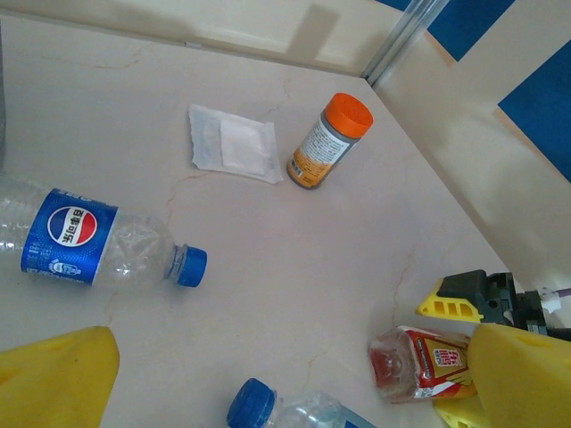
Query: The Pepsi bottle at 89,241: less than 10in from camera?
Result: yes
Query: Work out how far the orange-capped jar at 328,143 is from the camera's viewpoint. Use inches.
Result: about 14.8in
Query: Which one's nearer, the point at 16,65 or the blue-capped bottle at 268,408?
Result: the blue-capped bottle at 268,408
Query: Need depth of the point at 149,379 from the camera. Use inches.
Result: about 9.3in
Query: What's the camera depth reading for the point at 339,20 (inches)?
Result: about 24.2in
